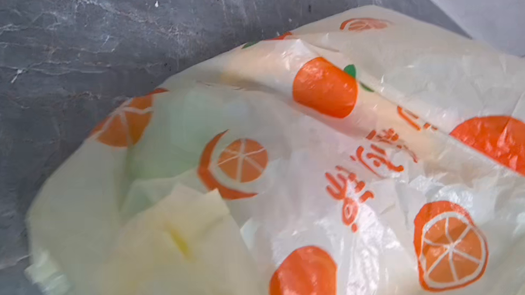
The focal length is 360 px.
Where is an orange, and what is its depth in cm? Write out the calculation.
Pixel: (502, 137)
Endpoints: (499, 162), (521, 121)
Size in pixels = sqrt((521 - 499)^2 + (162 - 121)^2) = 47 px
Actual size: about 2.7 cm
Distance from the camera = focal length * actual size / size in pixels = 360 * 2.7 / 47 = 20.7 cm
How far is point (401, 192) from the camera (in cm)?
19.0
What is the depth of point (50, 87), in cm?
21.1
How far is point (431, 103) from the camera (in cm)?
21.6
